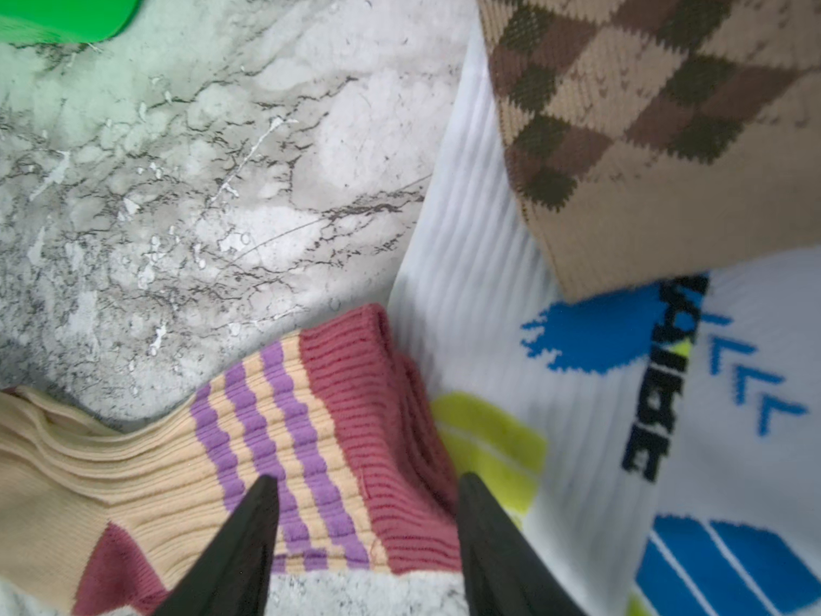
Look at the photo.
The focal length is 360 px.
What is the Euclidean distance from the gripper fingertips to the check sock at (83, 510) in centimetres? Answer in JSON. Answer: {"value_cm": 20.5}
